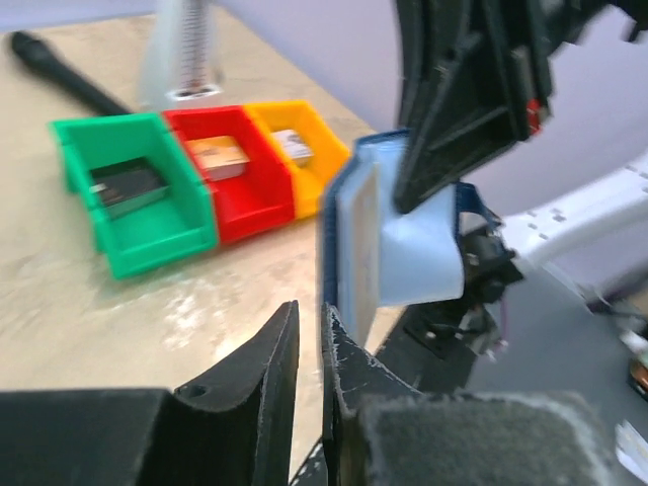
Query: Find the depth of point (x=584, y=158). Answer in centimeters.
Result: 67.3 cm.
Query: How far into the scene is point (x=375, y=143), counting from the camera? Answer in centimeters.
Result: 20.5 cm.
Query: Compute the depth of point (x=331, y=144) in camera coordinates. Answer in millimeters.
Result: 616 mm.
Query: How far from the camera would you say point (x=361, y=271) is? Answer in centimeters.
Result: 18.2 cm.
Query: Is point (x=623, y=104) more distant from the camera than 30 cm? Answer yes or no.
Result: Yes.
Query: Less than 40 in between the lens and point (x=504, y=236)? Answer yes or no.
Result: Yes.
